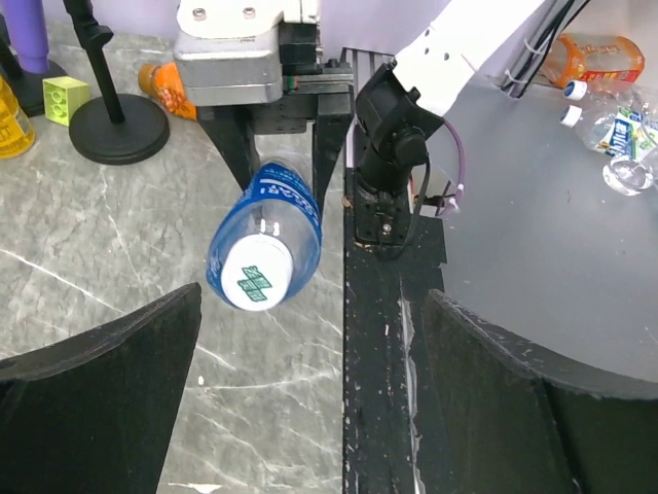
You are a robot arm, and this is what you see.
Trimming the image upward from its lower edge, which of the purple microphone or the cap seen at (257, 272) is the first to be trimmed off? the cap
If you removed whichever of the cap seen at (257, 272) or the purple microphone is further left in the image, which would remain? the cap
As the camera sees it, on which side, right or left, is the purple microphone free to be touched without a sideways swipe also catching the cap seen at (257, 272)? left
In standard image coordinates, is the x value of the yellow bottle seen at (16, 131) less than half the image width? yes
Which of the purple microphone or the cap seen at (257, 272) could the wrist camera touch with a longer straight move? the purple microphone
